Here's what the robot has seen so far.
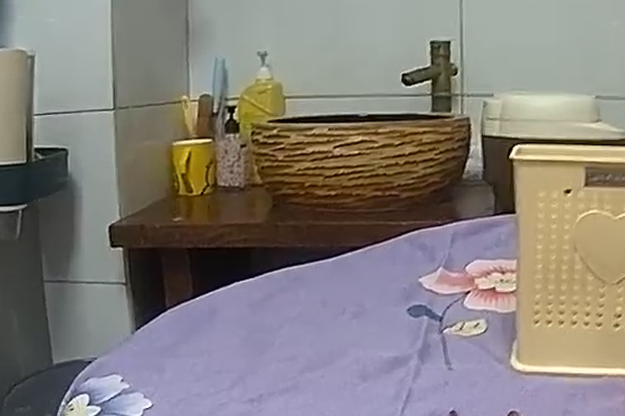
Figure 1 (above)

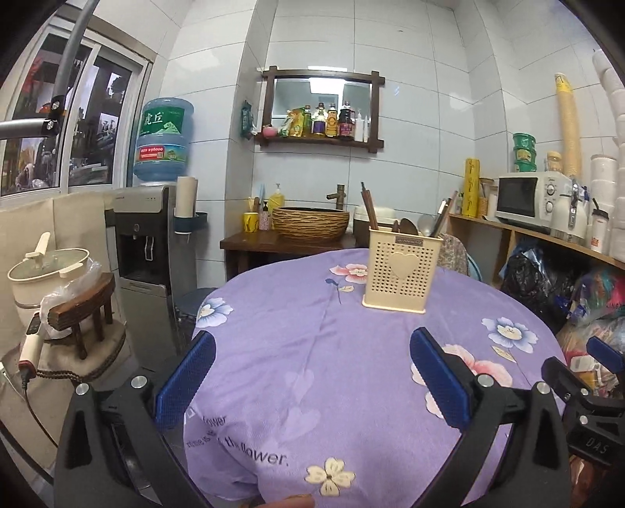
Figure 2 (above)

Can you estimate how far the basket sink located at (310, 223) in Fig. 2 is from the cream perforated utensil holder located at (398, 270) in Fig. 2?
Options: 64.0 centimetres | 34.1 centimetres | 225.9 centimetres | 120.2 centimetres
64.0 centimetres
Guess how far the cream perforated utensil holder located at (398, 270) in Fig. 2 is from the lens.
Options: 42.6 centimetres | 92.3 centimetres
42.6 centimetres
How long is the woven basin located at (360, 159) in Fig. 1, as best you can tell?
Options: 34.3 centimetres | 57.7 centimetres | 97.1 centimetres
34.3 centimetres
